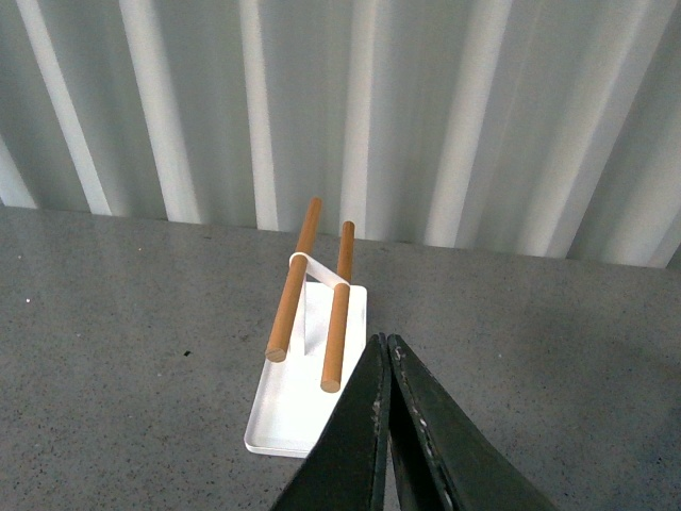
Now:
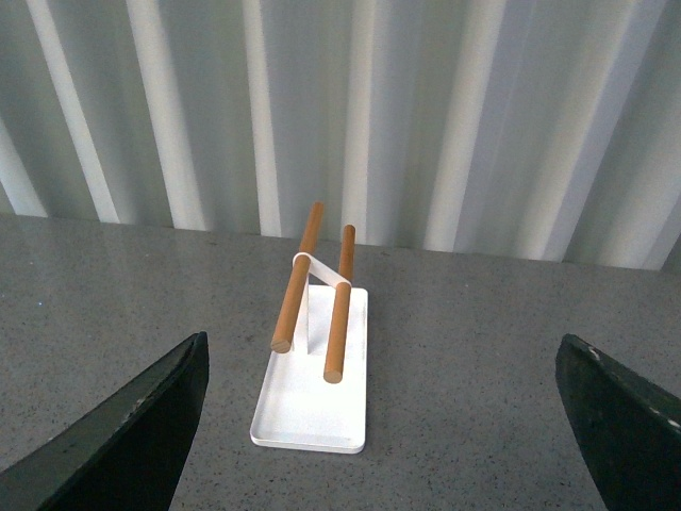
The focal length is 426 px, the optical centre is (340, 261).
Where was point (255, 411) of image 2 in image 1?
[250, 417]
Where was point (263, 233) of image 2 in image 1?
[259, 227]
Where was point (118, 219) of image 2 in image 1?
[110, 211]
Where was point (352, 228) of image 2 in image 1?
[351, 224]
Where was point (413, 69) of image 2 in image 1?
[416, 59]
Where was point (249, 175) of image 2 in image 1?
[245, 167]
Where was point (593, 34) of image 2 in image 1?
[605, 23]
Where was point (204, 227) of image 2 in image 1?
[199, 220]
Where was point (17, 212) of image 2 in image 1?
[5, 203]
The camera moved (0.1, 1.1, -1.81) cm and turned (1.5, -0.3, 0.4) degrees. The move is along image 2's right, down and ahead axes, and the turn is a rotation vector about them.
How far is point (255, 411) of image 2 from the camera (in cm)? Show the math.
Match in image 1: (250, 417)
Lens distortion: small
Corrected for the turn = (250, 417) rotated by (-1.5, 0.3, -0.4) degrees = (253, 430)
Parallax in y = 430 - 411 = 19 px
Pixels from centre = 430 - 261 = 169 px
Depth = (focal length · move down - pixels from centre · move ahead) / parallax = (426 · 1.1 - 169 · (-1.81)) / 19 = (468.6 - (-305.89)) / 19 = 774.49 / 19 = 40.8 cm
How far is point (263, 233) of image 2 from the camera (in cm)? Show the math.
Match in image 1: (259, 227)
Lens distortion: small
Corrected for the turn = (259, 227) rotated by (-1.5, 0.3, -0.4) degrees = (261, 239)
Parallax in y = 239 - 233 = 6 px, too small to triangulate
Depth ≈ 74.3 cm
